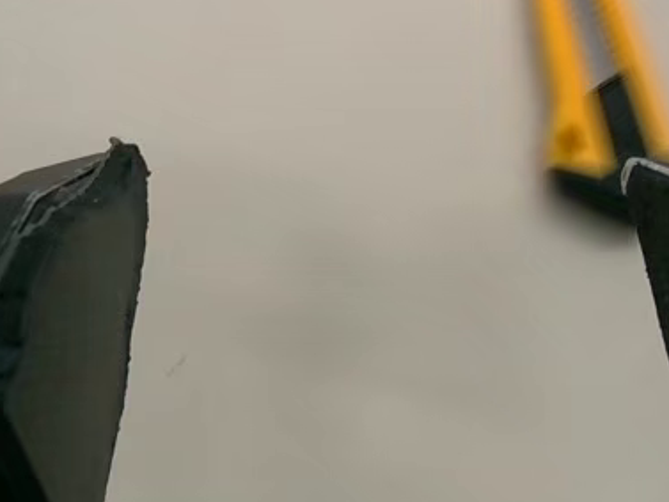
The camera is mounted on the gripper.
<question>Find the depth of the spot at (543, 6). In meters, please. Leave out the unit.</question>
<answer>0.253</answer>
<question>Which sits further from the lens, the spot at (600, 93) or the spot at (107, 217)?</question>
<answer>spot at (600, 93)</answer>
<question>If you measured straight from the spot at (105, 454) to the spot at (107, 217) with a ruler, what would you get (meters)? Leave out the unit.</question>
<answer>0.026</answer>
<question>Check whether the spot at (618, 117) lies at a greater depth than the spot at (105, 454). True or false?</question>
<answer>True.</answer>
